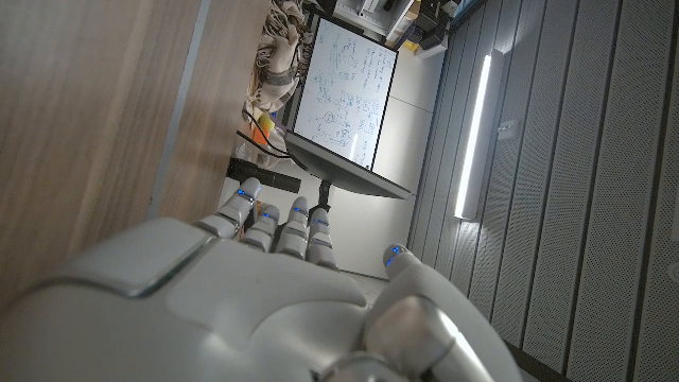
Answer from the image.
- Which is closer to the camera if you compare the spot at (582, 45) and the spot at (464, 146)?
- The spot at (582, 45)
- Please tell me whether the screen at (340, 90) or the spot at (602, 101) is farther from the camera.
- The screen at (340, 90)
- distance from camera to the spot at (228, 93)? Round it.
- 0.4m
